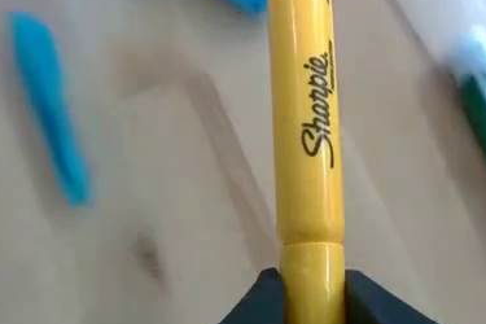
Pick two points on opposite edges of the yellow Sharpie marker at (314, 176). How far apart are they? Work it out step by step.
Real size ~ 1.7 cm
Endpoints: (275, 178), (342, 176)
Apparent size = sqrt((342 - 275)**2 + (178 - 176)**2) = 67 px
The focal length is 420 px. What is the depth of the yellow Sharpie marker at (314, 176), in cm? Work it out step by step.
Depth = focal length * real size / apparent size = 420 * 1.7 / 67 = 10.7 cm
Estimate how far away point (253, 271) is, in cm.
15.9
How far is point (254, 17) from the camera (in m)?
0.189
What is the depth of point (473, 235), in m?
0.166
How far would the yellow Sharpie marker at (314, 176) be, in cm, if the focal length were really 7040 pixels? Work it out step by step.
Depth = focal length * real size / apparent size = 7040 * 1.7 / 67 = 178.6 cm
